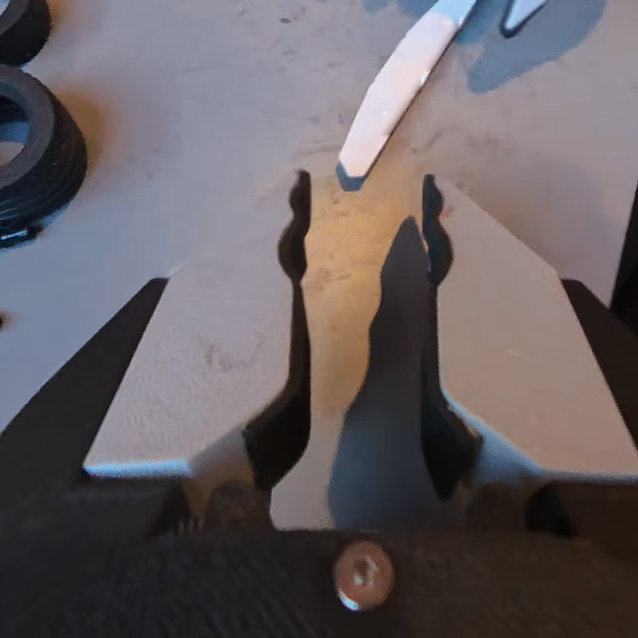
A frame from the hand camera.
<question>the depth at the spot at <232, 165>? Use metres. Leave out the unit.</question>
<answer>0.162</answer>
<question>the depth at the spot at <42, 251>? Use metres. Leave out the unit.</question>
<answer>0.155</answer>
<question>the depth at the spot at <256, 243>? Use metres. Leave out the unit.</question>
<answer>0.104</answer>
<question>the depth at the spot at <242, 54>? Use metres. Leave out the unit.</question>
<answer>0.168</answer>
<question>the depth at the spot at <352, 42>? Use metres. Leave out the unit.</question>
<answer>0.171</answer>
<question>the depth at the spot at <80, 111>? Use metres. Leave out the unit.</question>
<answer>0.161</answer>
